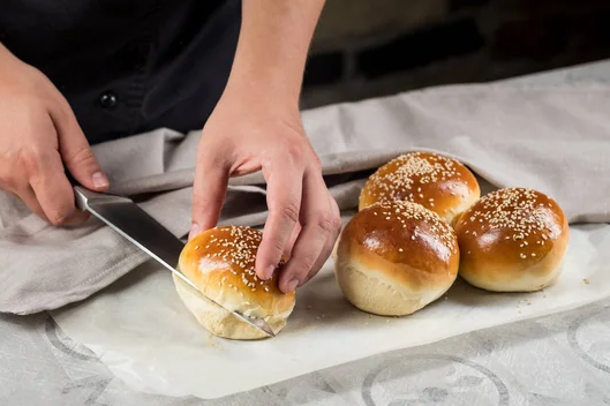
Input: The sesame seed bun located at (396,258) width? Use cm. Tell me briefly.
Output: Maybe 8.9 cm.
